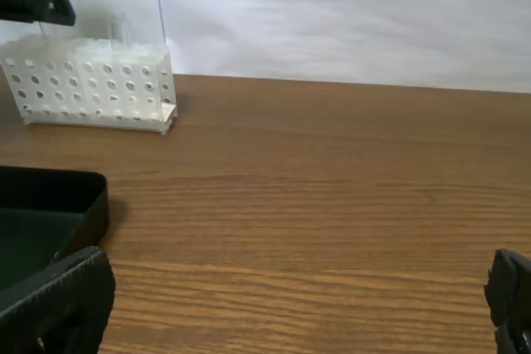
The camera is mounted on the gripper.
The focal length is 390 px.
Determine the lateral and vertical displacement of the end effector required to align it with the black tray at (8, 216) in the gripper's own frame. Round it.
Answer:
In the gripper's frame, pointing the fingers straight at the black tray at (8, 216) calls for a shift of 26 cm left and 14 cm down.
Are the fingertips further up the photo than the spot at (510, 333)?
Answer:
Yes.
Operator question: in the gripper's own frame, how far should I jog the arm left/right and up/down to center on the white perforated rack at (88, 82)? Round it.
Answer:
It's 25 cm left and 7 cm down in the gripper's frame.
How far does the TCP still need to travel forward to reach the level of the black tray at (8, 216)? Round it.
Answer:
The black tray at (8, 216) is 20 cm ahead.
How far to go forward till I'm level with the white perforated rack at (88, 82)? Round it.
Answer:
Around 35 cm forward.
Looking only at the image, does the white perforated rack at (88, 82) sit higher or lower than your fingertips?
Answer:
In the image, the white perforated rack at (88, 82) appears higher than the fingertips.
